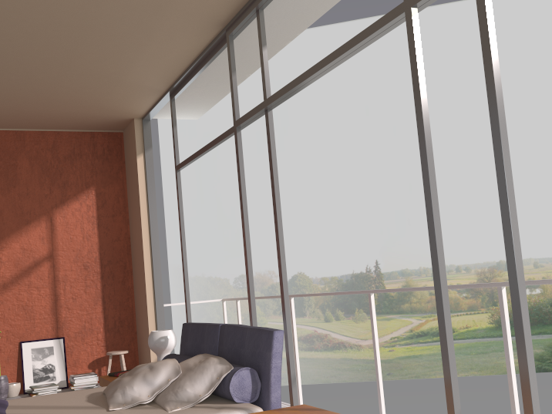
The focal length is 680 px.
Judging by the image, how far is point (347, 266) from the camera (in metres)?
23.8

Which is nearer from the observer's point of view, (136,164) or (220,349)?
(220,349)

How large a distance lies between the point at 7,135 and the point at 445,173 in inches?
706

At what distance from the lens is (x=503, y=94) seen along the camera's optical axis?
2300 cm

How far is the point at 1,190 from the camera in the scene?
294 inches

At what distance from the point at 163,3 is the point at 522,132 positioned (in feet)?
66.1

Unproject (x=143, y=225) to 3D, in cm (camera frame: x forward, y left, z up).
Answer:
(748, 145, -20)

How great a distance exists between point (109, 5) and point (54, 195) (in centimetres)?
353

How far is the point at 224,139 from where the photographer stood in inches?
217

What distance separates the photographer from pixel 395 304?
23288 mm

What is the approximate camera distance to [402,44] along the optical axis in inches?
947

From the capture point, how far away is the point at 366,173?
78.6ft

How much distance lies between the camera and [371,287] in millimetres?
23559

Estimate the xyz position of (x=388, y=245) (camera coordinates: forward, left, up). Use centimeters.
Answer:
(2354, -387, -133)

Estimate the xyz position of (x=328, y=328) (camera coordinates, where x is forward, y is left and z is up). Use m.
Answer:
(23.82, -1.82, -4.24)

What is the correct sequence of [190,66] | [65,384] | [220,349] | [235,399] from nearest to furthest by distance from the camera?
[235,399] < [220,349] < [190,66] < [65,384]

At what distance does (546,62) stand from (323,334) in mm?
11827

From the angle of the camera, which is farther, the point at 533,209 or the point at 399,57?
the point at 399,57

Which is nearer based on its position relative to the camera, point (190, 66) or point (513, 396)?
point (513, 396)

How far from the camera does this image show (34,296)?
746 centimetres

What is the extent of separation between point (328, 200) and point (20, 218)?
17.4 m

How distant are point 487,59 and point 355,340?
2152 cm

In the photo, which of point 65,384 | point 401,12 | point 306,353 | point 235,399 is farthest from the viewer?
point 306,353
